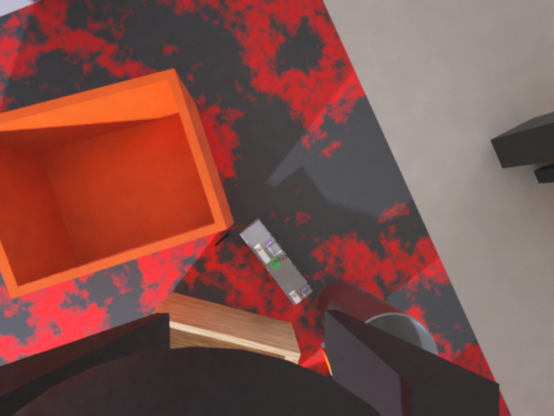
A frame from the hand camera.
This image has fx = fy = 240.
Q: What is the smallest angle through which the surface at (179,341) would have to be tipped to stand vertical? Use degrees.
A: ~90 deg
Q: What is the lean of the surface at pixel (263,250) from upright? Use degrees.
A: ~90 deg
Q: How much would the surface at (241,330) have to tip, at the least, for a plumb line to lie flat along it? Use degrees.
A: ~0 deg
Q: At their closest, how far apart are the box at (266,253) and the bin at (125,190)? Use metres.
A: ~0.013 m
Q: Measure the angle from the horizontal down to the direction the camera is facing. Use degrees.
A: ~85 deg
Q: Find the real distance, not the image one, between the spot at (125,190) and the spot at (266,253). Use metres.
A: ~0.176 m
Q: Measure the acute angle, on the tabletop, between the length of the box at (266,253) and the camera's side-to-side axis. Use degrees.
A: ~53 deg
